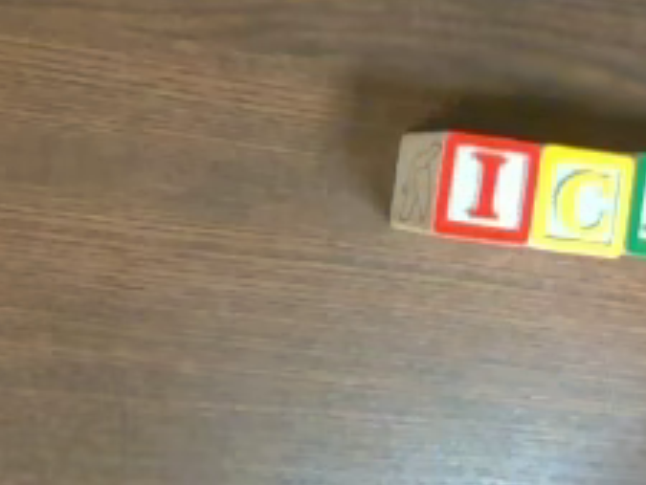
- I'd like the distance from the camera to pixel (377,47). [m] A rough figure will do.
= 0.30
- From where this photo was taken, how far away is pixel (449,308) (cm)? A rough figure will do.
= 31
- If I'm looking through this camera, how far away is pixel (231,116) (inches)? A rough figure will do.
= 11
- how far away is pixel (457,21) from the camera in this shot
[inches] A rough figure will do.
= 12
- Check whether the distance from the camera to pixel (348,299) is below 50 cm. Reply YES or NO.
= YES
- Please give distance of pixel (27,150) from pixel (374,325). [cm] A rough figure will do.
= 12
